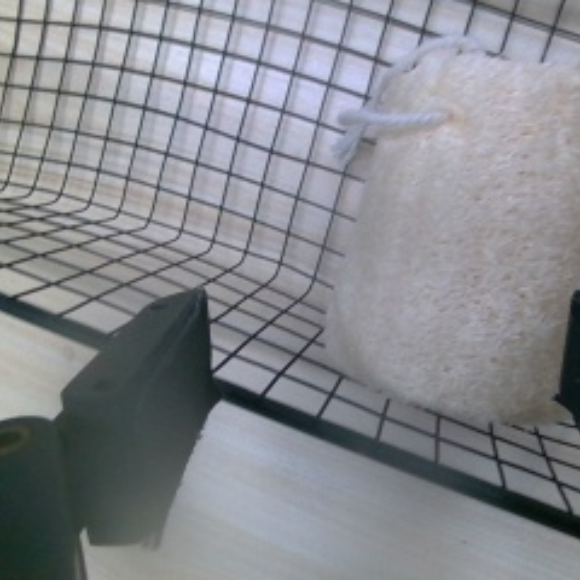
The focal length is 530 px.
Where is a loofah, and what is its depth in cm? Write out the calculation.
Pixel: (482, 228)
Edges: (422, 407), (508, 62)
Span in pixels = √((508 - 422)² + (407 - 62)²) = 356 px
Actual span ≈ 7.5 cm
Distance from the camera = focal length × actual span / span in pixels = 530 × 7.5 / 356 = 11.2 cm
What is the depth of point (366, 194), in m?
0.126
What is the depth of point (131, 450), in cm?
6.7
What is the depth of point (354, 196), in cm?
17.8
